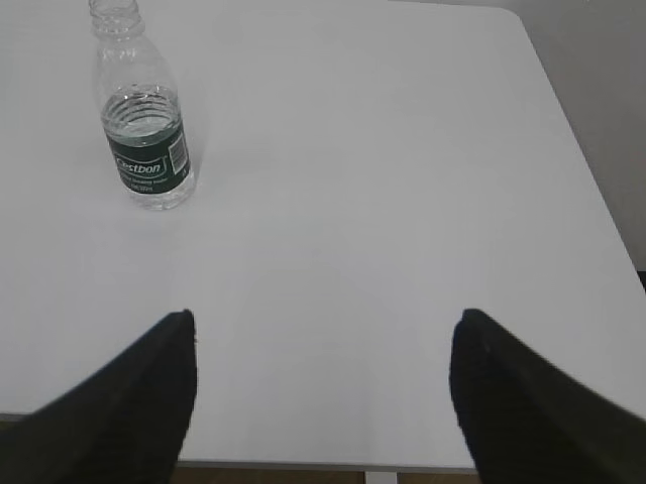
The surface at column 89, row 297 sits 14.9 inches from the camera.
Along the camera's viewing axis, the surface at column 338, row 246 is 16.8 inches out.
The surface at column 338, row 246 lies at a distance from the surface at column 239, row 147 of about 6.0 inches.
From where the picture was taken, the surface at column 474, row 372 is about 4.0 inches away.
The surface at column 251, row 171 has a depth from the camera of 18.7 inches.
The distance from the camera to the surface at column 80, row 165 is 18.2 inches.
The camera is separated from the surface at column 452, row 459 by 12.8 inches.
